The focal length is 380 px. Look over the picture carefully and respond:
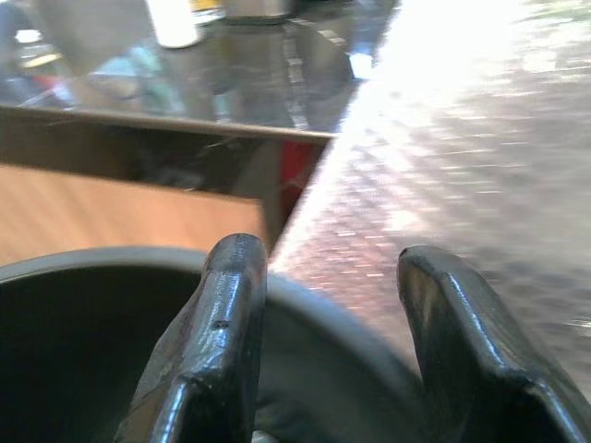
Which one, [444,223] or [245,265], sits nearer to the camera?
[245,265]

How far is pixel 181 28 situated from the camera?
51.0 cm

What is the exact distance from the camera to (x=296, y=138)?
0.355 m

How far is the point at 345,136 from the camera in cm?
17.0

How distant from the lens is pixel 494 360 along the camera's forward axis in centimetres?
5.8

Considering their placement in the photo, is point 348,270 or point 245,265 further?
point 348,270

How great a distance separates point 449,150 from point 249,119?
10.66 inches

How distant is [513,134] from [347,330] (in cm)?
8.1

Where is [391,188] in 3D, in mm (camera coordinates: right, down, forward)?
(39, -13, 153)

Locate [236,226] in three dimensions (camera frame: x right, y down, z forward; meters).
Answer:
(-0.078, 0.006, 0.493)

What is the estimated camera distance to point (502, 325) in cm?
6.3

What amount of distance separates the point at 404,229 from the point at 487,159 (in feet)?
0.128

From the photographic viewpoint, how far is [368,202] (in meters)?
0.162

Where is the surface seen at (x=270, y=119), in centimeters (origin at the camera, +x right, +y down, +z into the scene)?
(-2.6, -10.0, 36.9)

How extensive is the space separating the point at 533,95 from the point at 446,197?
0.041m

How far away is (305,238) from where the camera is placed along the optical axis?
0.190m

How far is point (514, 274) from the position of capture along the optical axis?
4.95 inches

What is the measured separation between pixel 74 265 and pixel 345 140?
127 millimetres

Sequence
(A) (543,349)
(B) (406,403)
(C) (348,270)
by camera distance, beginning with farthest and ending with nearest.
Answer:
1. (C) (348,270)
2. (B) (406,403)
3. (A) (543,349)

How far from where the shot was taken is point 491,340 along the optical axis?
6.0 centimetres

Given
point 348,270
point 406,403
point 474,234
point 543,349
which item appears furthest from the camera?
point 348,270

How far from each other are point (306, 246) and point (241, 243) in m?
0.100

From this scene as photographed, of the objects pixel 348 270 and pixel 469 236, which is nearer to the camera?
pixel 469 236
